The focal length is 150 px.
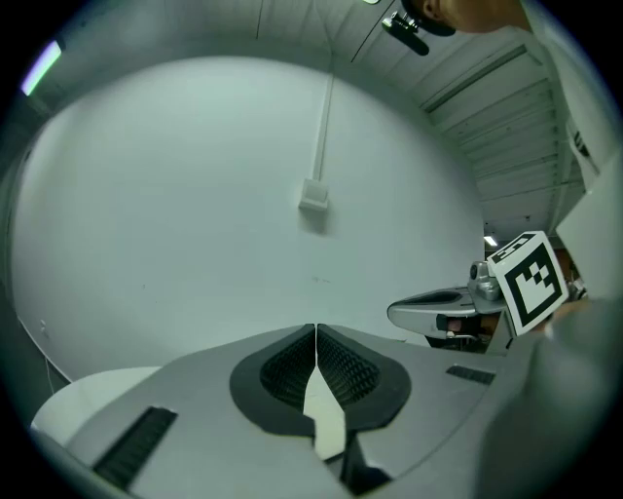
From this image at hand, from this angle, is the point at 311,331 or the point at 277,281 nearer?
the point at 311,331

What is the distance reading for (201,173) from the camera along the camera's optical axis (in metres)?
0.360

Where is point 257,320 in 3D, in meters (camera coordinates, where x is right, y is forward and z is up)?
(-0.169, 0.407, -0.209)

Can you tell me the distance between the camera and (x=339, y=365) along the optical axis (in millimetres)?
74

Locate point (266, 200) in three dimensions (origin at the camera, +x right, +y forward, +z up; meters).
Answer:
(-0.143, 0.421, 0.155)

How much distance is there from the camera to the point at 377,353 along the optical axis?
0.062 metres

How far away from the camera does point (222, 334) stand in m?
0.372

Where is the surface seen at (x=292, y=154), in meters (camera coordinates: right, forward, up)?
(-0.070, 0.444, 0.330)

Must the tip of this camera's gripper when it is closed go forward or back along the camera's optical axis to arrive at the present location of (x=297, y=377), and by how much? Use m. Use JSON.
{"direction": "back", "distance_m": 0.036}

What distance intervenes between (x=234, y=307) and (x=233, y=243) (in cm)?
19.0

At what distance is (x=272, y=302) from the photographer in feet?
1.384

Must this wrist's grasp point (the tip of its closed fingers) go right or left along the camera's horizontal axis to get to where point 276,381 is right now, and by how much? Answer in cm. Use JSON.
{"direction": "left", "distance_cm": 2.6}

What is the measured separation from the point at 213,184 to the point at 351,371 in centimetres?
52.0

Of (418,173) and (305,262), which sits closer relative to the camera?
(305,262)

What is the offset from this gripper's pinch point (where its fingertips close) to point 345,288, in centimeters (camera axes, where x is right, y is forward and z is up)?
(10.2, 38.4, -7.7)

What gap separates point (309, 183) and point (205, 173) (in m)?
0.326

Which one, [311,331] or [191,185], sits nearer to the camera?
[311,331]

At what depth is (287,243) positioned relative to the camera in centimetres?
43.9

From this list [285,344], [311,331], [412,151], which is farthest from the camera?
[412,151]

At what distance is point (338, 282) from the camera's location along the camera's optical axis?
48.7 centimetres

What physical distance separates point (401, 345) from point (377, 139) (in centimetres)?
79.5

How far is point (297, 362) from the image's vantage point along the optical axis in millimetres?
77

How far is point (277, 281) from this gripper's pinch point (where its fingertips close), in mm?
340

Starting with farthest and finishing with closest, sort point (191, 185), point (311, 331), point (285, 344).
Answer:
point (191, 185) > point (311, 331) > point (285, 344)

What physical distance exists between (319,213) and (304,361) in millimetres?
434

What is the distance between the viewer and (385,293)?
55.0 cm

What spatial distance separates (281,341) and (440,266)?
961 millimetres
